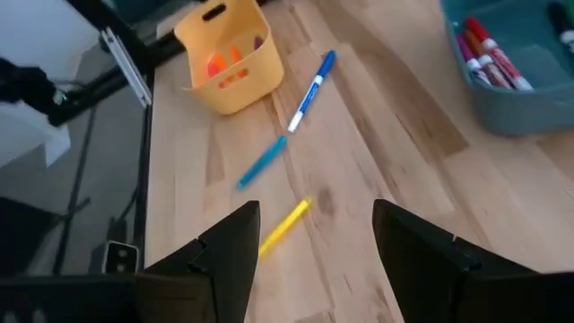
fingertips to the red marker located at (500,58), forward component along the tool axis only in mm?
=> 221 mm
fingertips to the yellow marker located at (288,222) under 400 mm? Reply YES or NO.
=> YES
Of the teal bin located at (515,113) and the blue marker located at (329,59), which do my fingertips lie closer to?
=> the teal bin
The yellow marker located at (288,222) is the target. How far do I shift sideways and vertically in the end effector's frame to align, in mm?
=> left 15 mm; down 116 mm
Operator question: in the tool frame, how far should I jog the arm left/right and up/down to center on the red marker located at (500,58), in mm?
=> right 205 mm; up 50 mm
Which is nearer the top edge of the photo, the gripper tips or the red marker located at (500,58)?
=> the red marker located at (500,58)
